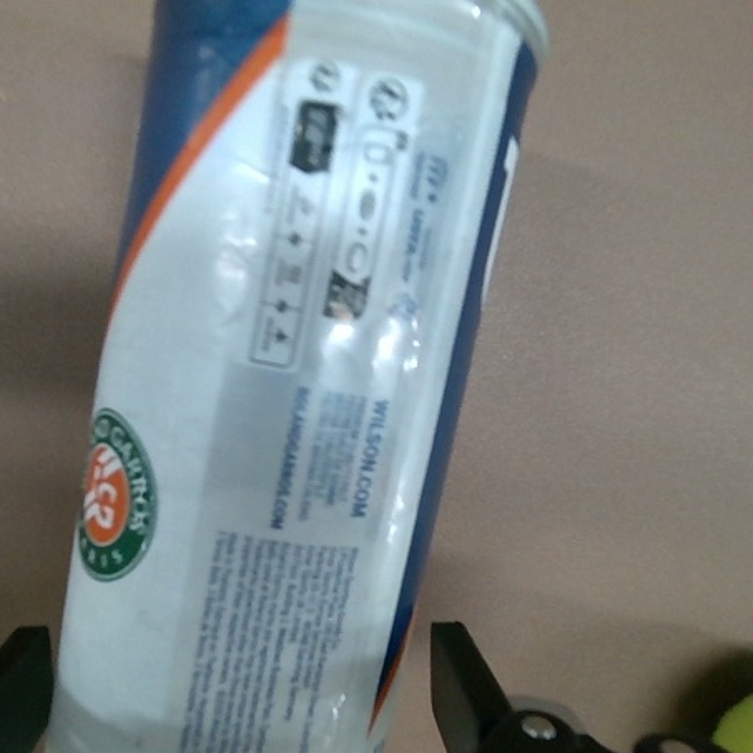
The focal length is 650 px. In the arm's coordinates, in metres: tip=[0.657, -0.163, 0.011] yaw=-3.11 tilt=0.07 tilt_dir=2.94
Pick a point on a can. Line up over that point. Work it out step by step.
Can: at (326, 150)
Where the gripper would land: (242, 635)
Gap right in the image ~ 0.013 m
Gap up in the image ~ 0.104 m
Image right, in the arm's axes = (cos(yaw), sin(yaw)) = (cos(-3.11), sin(-3.11)) = (-1.000, -0.032)
Image up, in the arm's axes = (-sin(yaw), cos(yaw)) = (0.032, -1.000)
Move = gap right * image right + gap up * image up = 0.013 * (-1.000, -0.032) + 0.104 * (0.032, -1.000) = (-0.010, -0.104) m
New position = tip + move = (0.657, -0.163) + (-0.010, -0.104) = (0.647, -0.267) m
Length of the move = sqrt((-0.010)**2 + (-0.104)**2) = 0.104 m
Lined up to begin with (within 0.02 m)? 0.104 >= 0.02, so no
